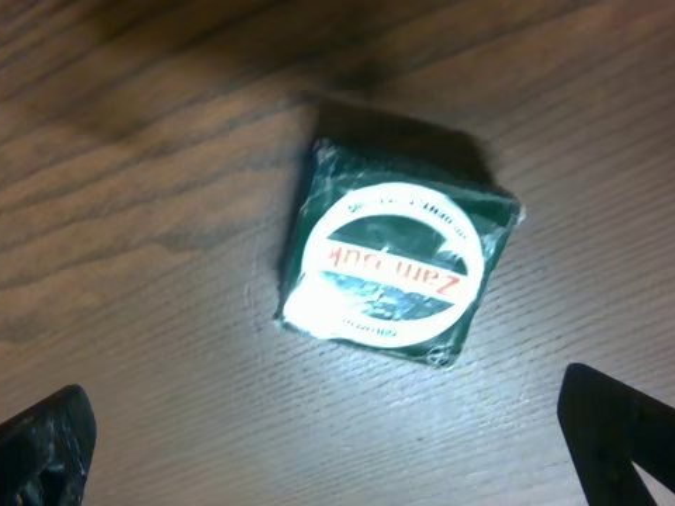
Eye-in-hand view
Input: quick check: the spot at pixel 118,335 or the spot at pixel 336,92 closer to cam?
Output: the spot at pixel 336,92
Input: Give the depth of the spot at pixel 260,166 relative to the camera.
Output: 0.156 m
Input: Does the spot at pixel 297,436 sit beyond the 0.4 m mark from the camera? Return a boolean.
Output: false
Input: the spot at pixel 315,266 or the spot at pixel 293,345 nearer to camera
Output: the spot at pixel 315,266
Input: Please tell me the depth of the spot at pixel 211,110 as seen from the camera.
Output: 0.149 m
Input: What distance separates the spot at pixel 336,92 from the spot at pixel 260,166?
Output: 0.035 m
